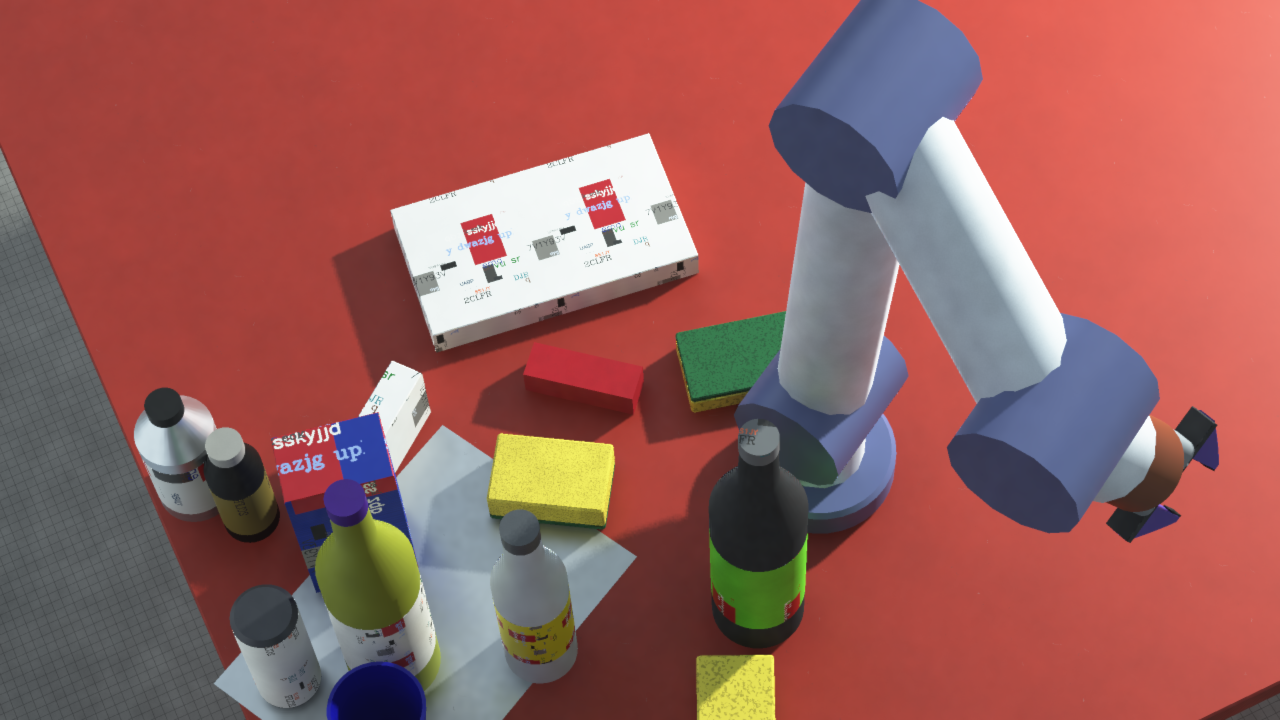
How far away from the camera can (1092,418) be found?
1666mm

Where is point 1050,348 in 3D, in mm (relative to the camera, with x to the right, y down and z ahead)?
(264, -7, 1677)

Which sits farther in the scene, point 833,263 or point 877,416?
point 877,416

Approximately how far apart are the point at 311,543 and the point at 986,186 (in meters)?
0.678

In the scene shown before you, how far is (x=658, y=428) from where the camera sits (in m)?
2.232

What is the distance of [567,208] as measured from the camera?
2307mm

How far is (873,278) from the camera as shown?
1.852 meters

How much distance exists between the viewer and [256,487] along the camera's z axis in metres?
2.124

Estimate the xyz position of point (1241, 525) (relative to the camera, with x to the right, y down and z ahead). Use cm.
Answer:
(49.9, 13.7, 216.8)

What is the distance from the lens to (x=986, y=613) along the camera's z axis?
2138mm

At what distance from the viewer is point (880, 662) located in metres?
2.120

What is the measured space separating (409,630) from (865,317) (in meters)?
0.433

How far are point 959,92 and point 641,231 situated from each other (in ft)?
2.088

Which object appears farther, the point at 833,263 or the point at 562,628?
the point at 562,628

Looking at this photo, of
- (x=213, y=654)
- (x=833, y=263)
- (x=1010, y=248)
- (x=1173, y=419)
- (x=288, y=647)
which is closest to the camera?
(x=1010, y=248)

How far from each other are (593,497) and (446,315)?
0.726 ft

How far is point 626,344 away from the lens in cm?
227.4
